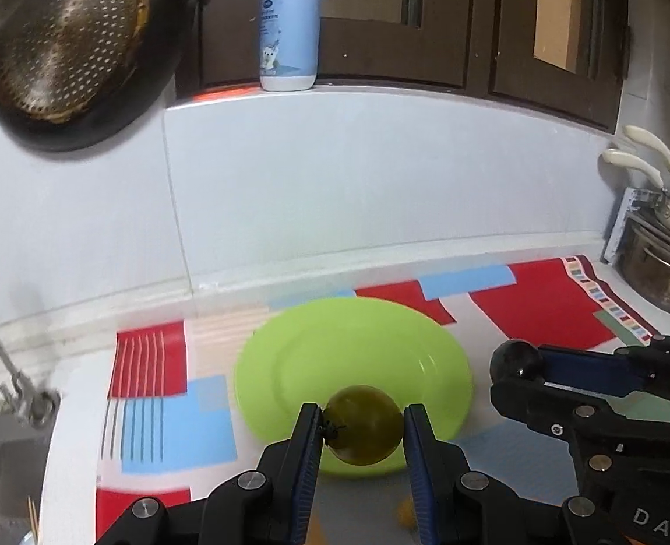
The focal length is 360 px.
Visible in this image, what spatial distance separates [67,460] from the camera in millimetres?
228

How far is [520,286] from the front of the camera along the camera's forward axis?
1.511 ft

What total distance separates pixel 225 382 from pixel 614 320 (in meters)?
0.523

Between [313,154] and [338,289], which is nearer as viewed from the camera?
[313,154]

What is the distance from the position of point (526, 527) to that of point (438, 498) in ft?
0.071

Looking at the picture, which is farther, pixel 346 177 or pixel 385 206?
pixel 385 206

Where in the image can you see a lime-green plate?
(309, 353)

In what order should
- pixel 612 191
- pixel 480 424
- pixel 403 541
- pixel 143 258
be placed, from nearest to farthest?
pixel 403 541 < pixel 480 424 < pixel 143 258 < pixel 612 191

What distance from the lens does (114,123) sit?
262mm

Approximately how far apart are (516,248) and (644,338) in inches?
9.65

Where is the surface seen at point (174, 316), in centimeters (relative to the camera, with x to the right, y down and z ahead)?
(-18.3, 4.5, 37.6)

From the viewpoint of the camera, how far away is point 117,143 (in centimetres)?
28.5

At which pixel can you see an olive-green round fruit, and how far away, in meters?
[367, 431], 0.101 meters

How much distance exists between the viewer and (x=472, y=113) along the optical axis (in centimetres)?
37.6

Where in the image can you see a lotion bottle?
[289, 16]

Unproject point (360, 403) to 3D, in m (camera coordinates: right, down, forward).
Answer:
(0.008, 0.040, 0.105)

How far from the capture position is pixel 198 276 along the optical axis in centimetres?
38.4

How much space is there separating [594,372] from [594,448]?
56mm

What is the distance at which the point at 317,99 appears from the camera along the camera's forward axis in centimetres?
32.7

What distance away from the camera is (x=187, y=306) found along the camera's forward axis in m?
0.379
